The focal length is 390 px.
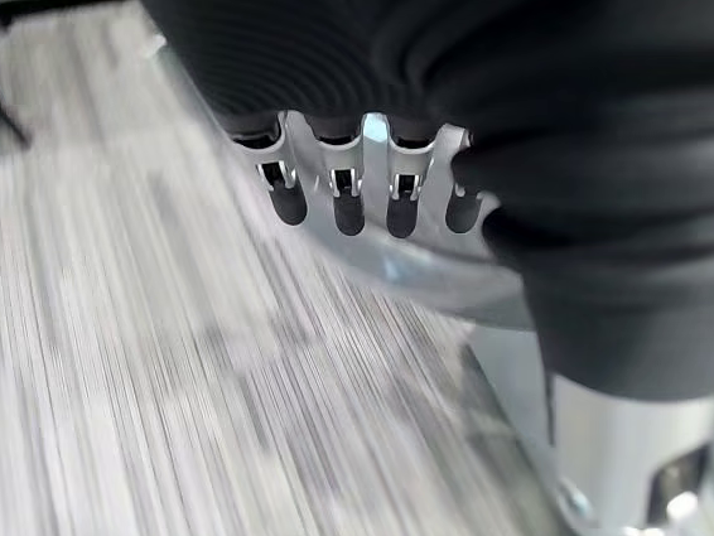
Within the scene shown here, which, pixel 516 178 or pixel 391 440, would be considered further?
pixel 391 440

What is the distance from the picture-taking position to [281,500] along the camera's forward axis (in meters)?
0.489

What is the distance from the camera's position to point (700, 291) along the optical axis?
5.9 cm

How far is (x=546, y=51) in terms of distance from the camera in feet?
0.168

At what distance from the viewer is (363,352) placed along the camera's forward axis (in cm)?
58.8

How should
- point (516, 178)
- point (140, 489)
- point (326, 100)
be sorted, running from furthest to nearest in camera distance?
1. point (140, 489)
2. point (326, 100)
3. point (516, 178)

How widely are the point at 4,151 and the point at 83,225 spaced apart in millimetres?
220

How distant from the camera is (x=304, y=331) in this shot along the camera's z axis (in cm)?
59.8

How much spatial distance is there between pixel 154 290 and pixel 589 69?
0.657 metres

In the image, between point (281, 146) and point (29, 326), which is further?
point (29, 326)

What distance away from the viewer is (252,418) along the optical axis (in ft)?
1.750

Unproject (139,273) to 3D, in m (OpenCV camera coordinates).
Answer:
(-0.330, 0.009, 0.626)

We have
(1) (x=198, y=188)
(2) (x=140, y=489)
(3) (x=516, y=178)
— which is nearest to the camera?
(3) (x=516, y=178)

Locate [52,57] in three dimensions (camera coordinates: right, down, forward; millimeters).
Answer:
(-603, -417, 846)

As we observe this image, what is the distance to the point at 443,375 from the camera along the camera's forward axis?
1.900 ft

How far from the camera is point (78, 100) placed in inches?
31.22

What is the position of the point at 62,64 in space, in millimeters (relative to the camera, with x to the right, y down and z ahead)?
(-578, -399, 838)

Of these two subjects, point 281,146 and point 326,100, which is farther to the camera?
point 281,146

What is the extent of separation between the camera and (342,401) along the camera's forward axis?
1.807ft

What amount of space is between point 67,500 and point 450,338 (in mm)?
535

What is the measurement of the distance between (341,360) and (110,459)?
1.017 feet

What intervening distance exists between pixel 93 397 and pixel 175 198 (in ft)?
1.098

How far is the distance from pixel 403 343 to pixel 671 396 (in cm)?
53.1
